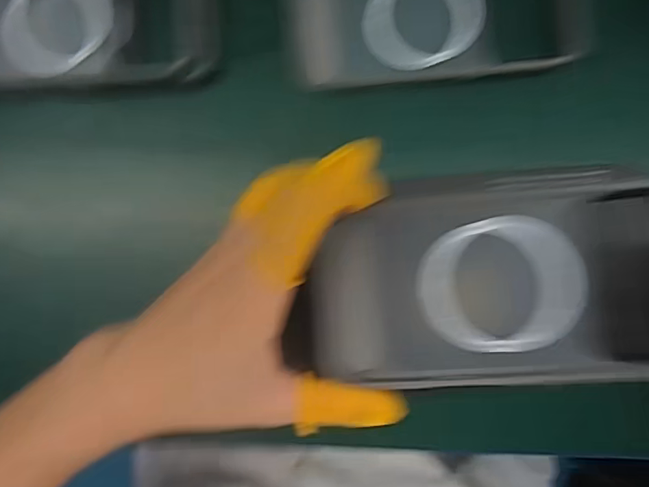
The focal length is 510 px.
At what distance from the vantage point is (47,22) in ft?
0.87

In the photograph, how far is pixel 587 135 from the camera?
335mm

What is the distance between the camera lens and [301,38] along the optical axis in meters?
0.28

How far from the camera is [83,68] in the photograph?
0.27 meters

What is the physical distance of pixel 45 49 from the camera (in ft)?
0.86

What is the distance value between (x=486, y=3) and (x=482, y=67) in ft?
0.11

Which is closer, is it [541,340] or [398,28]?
[541,340]

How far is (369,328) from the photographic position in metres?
0.22

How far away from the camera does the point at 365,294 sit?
220 millimetres

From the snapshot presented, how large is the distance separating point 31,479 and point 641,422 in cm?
37.0

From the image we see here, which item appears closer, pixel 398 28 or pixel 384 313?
pixel 384 313

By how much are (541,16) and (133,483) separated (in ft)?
1.12

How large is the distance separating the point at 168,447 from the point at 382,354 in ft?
0.58

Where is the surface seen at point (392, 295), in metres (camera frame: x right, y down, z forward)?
(0.028, 0.022, 0.222)

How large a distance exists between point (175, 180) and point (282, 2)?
0.703 feet

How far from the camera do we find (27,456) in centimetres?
20.5

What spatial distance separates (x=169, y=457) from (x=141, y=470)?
0.02 meters

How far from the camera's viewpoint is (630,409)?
372 mm

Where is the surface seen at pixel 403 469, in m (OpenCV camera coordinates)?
(0.044, 0.129, 0.303)

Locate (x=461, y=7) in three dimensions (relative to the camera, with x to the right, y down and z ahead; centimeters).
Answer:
(7.5, -13.3, 28.6)
